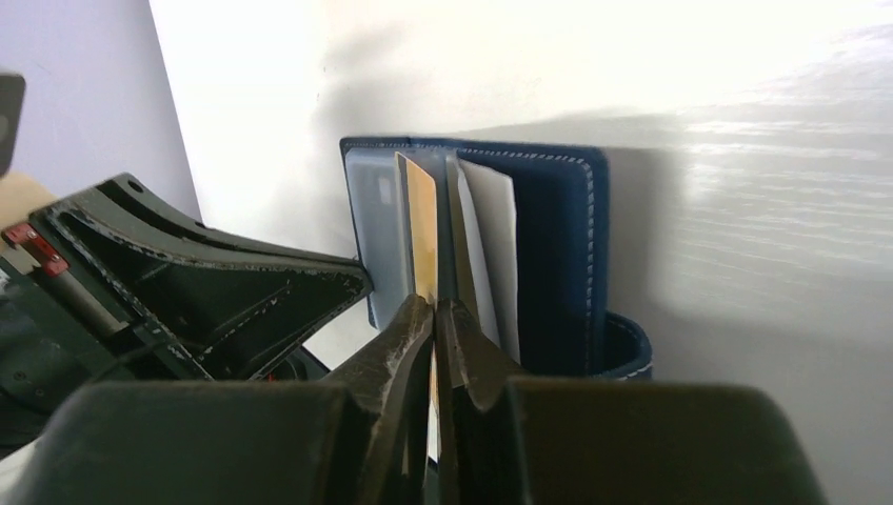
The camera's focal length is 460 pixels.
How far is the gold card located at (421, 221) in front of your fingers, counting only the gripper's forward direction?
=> 22 mm
